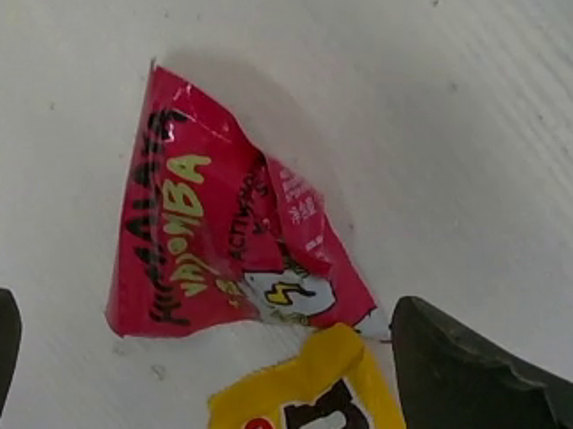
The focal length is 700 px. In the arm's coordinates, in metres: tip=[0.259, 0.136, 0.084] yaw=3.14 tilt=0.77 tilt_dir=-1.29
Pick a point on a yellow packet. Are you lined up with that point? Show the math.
Yellow packet: pixel (313, 428)
Spot straight below the gripper: (249, 273)
Offset right in the image ≈ 0.017 m
Offset up in the image ≈ -0.049 m
Image right, in the arm's axes = (cos(yaw), sin(yaw)) = (cos(3.14), sin(3.14)) = (-1.000, 0.002)
Image up, in the arm's axes = (-sin(yaw), cos(yaw)) = (-0.002, -1.000)
Move = offset right * image right + offset up * image up = 0.017 * (-1.000, 0.002) + (-0.049) * (-0.002, -1.000) = (-0.017, 0.049) m
New position = tip + move = (0.259, 0.136) + (-0.017, 0.049) = (0.242, 0.185) m
Distance to move = sqrt((-0.017)^2 + 0.049^2) = 0.052 m
Lined up (within 0.02 m)? 0.052 >= 0.02, so no
